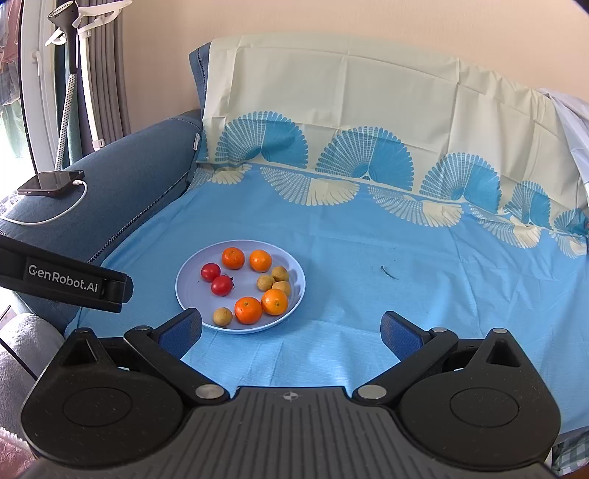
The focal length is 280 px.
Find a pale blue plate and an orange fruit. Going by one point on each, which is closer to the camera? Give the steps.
Pale blue plate: pixel (193, 292), depth ≈ 39.4 cm
Orange fruit: pixel (248, 308), depth ≈ 34.5 cm
Comparison: 34.5 < 39.4
Answer: orange fruit
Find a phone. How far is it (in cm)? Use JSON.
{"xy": [62, 185], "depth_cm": 32.1}
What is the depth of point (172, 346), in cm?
9.7
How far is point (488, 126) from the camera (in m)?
0.564
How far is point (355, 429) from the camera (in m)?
0.045
